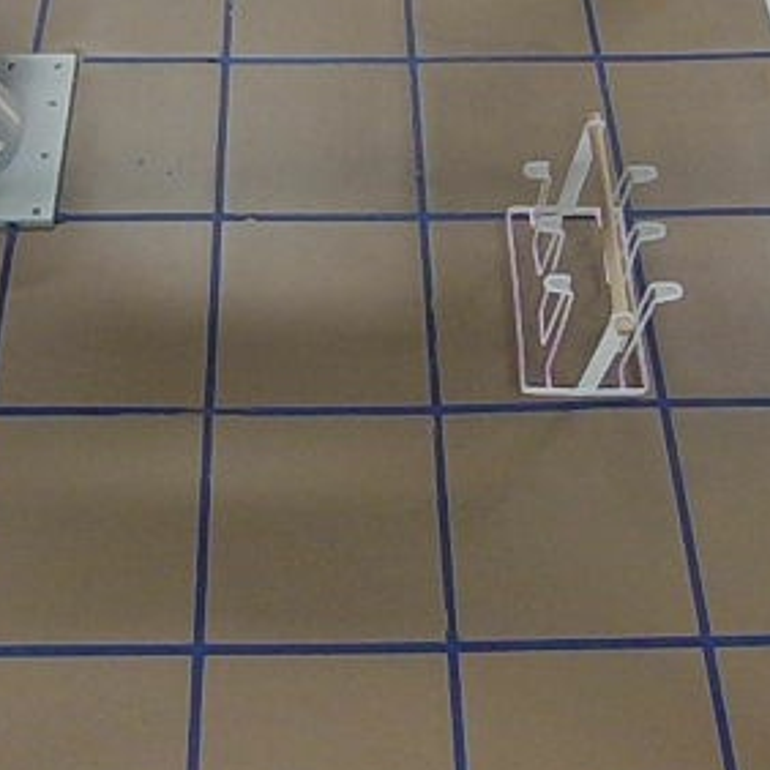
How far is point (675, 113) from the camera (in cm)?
124.7
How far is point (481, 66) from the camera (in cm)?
128.9
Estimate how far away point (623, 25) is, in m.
1.319
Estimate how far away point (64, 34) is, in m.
1.317
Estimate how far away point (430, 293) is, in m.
1.127
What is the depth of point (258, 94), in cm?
127.0
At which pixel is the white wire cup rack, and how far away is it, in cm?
(582, 312), 111.5 cm
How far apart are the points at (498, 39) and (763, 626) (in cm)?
75.1
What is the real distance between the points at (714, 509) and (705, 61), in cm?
59.1
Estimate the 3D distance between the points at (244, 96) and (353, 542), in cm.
57.3
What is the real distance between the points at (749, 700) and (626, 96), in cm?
69.6
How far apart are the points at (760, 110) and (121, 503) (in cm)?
89.6
